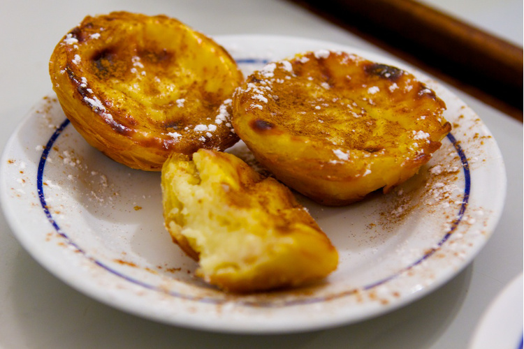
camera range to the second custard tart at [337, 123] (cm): 26.6
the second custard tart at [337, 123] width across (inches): 2.9
